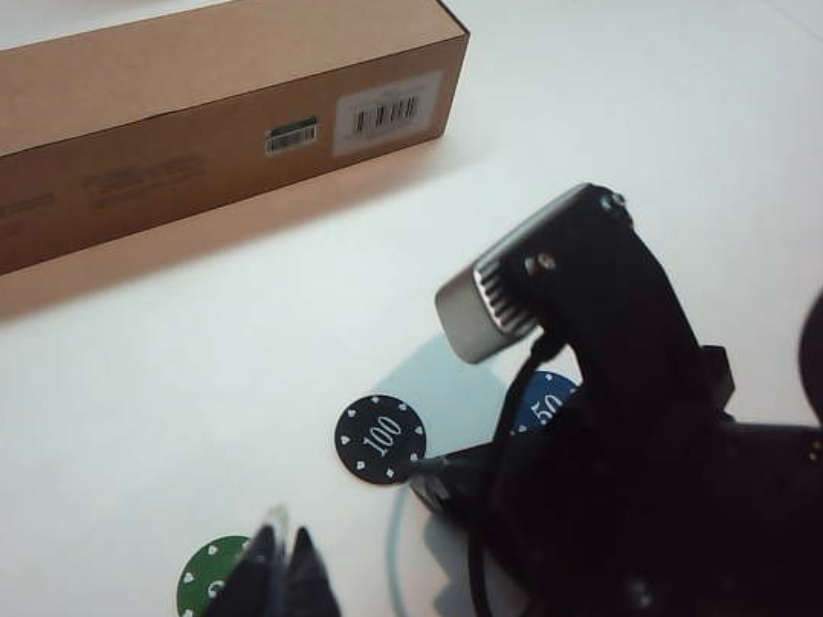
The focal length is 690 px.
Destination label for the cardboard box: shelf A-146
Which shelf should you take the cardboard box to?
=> Shelf A-146
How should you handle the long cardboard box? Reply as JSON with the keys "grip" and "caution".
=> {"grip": "hold it gently across its narrow sides, near the middle", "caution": "avoid crushing the cardboard or letting the long ends tip"}
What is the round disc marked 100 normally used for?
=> It is a poker chip, used to stand for money when betting in games.
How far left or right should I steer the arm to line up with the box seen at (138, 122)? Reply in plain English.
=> The sideways correction needed to align the end effector with the box seen at (138, 122) is 0.081 metres to the left.
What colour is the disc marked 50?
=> Blue
